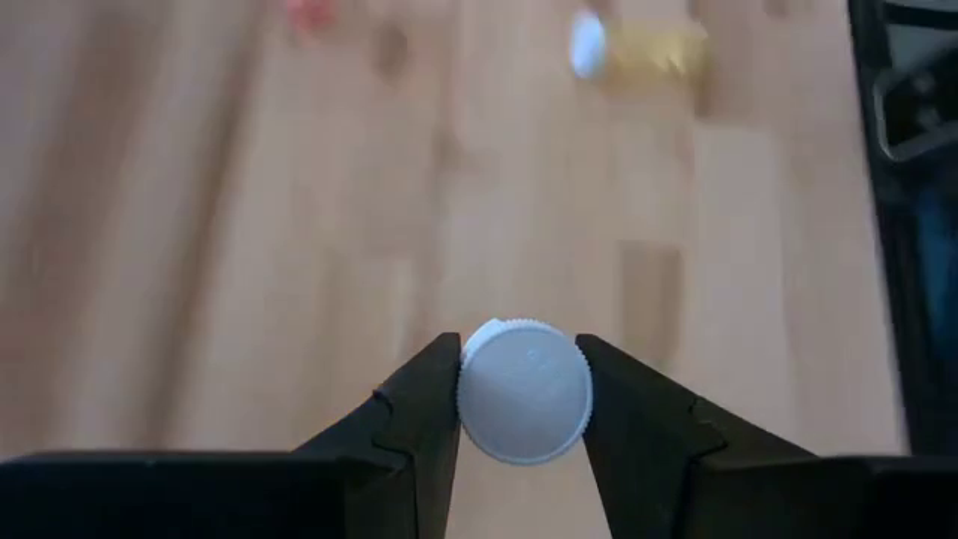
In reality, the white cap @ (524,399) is 2 cm wide.
